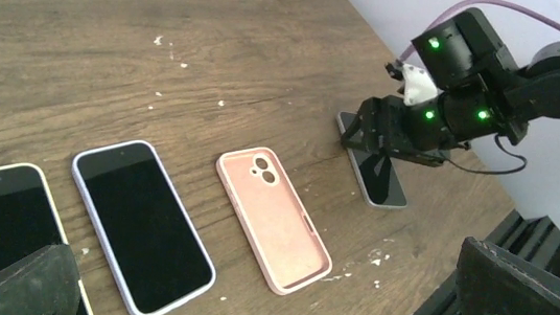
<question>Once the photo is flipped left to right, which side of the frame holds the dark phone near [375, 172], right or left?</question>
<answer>left</answer>
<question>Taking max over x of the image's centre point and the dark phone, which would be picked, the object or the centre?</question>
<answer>the object</answer>
